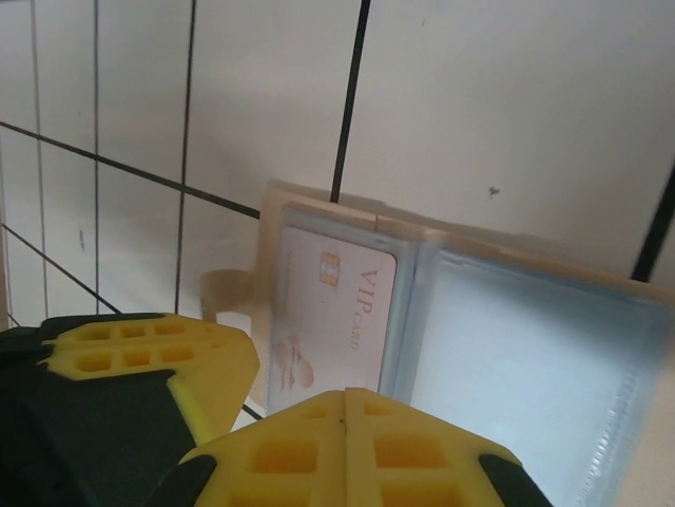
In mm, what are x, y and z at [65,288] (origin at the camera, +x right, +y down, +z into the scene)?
(-222, 25, 337)

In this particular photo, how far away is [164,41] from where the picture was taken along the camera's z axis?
0.212m

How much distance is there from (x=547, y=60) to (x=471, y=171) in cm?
3.5

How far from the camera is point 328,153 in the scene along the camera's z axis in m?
0.159

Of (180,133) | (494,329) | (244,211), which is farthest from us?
(180,133)

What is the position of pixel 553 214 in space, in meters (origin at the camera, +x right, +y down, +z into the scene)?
(0.060, -0.012, 0.115)

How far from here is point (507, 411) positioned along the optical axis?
123 mm

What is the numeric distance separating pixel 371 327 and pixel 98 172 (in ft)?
0.747

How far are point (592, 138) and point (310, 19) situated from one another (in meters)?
0.107

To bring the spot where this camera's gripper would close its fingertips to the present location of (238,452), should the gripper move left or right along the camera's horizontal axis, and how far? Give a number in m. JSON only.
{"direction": "left", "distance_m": 0.018}

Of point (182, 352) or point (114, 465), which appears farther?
point (182, 352)

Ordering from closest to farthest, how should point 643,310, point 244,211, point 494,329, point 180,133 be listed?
point 643,310, point 494,329, point 244,211, point 180,133

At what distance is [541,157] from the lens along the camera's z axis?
115 mm

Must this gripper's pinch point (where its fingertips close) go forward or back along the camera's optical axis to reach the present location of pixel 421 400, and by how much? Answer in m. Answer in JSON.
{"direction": "forward", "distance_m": 0.047}

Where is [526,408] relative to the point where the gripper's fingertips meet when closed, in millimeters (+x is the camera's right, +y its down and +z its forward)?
(53, 9, 26)

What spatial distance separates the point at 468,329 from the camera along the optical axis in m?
0.127

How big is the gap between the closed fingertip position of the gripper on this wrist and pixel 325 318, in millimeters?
70

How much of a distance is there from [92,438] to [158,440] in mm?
18

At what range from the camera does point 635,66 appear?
0.099 meters

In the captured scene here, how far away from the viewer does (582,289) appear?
10.8cm

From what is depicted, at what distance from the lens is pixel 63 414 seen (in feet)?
0.351

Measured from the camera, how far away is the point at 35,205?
0.354 metres

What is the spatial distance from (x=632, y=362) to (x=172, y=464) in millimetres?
132

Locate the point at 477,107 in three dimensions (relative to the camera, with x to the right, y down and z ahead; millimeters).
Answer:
(42, -45, 123)

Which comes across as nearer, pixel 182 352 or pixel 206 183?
pixel 182 352

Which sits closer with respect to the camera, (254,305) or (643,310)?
(643,310)
